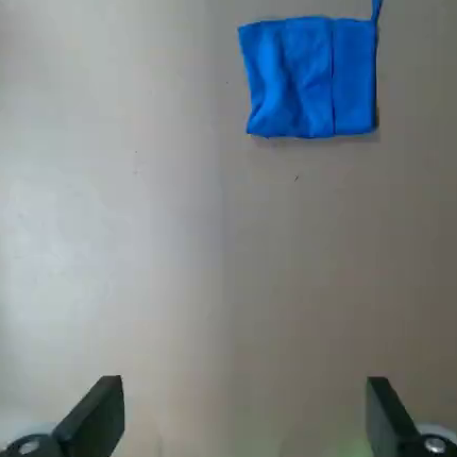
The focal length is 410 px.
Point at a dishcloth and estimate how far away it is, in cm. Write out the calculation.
Location: (309, 78)
Edge pixels: (245, 67), (376, 57)
Apparent size = √((376 - 245)² + (67 - 57)²) = 131 px
True size ≈ 17.1 cm
Depth = focal length × true size / apparent size = 410 × 17.1 / 131 = 53.5 cm
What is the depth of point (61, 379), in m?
0.657
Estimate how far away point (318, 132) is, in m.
0.548
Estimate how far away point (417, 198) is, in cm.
57.6
